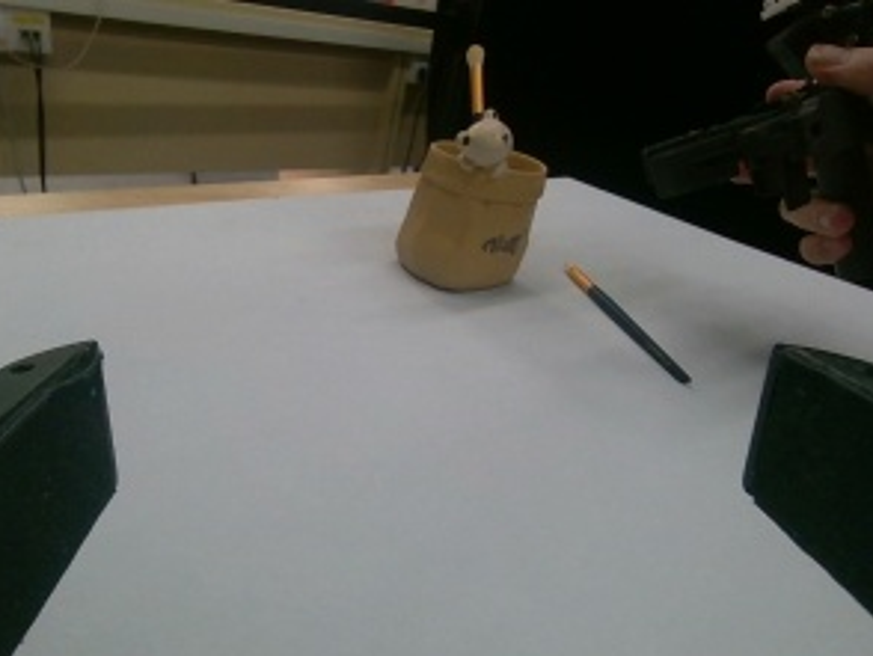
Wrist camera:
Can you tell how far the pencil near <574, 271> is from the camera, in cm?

From the lens, the pencil near <574, 271> is about 45.5cm away.

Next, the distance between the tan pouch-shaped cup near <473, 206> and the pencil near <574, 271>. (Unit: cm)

The tan pouch-shaped cup near <473, 206> and the pencil near <574, 271> sit about 11.9cm from each other.

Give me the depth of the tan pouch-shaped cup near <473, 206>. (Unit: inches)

In this image, the depth of the tan pouch-shaped cup near <473, 206> is roughly 14.8in.

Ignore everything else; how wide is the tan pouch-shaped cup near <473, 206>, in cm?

The width across the tan pouch-shaped cup near <473, 206> works out to 7.3cm.

